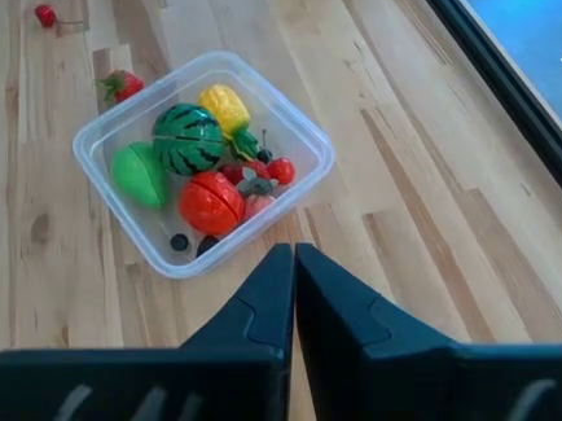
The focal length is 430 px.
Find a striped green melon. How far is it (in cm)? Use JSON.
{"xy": [189, 144], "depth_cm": 36.2}
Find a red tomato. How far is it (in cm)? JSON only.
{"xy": [281, 167], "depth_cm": 38.7}
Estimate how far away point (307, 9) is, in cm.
50.8
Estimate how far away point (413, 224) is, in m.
0.377
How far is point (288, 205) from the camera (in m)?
0.362
